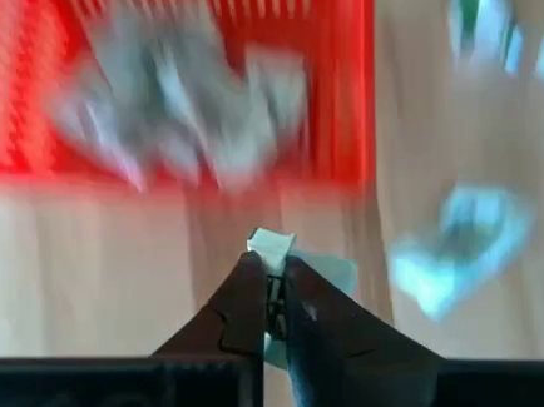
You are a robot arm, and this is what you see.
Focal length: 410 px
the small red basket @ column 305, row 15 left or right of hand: right
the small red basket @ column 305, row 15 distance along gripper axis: 4.4 inches
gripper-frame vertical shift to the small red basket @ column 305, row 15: up by 3.0 inches
